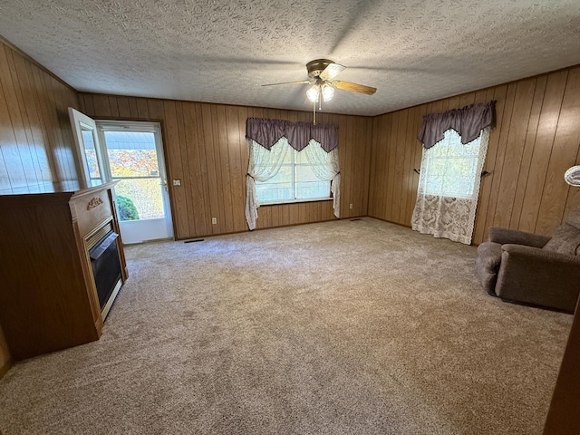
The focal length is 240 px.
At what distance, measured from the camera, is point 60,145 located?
2.73 m

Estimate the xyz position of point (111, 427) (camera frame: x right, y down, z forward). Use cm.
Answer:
(-92, 109, 124)

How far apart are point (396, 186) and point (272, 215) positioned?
2.65 metres

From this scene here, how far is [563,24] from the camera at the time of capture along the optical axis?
1810 millimetres

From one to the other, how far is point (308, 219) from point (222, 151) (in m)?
2.25

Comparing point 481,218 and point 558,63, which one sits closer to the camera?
point 558,63

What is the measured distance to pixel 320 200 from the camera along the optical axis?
531cm

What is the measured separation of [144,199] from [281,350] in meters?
3.58

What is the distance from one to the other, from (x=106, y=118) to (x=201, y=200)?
70.2 inches

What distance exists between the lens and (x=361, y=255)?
11.4 feet

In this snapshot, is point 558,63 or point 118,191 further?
point 118,191

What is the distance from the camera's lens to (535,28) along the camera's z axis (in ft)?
6.13

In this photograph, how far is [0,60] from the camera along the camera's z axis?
6.23 feet

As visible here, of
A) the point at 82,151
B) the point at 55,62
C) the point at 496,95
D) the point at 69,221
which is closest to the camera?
the point at 69,221

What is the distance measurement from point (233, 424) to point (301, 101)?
13.4 ft

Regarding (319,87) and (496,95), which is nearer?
(319,87)

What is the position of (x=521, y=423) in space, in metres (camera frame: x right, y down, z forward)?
(1.19, 1.06, 1.23)

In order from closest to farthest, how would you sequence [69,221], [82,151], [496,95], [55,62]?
[69,221] < [55,62] < [82,151] < [496,95]

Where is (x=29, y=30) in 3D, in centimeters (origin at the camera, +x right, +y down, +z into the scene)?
(-197, -142, 181)

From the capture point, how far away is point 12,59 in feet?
6.70

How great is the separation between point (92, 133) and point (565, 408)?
4.66m

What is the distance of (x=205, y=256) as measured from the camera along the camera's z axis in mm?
3502

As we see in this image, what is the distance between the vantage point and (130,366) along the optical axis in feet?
5.33
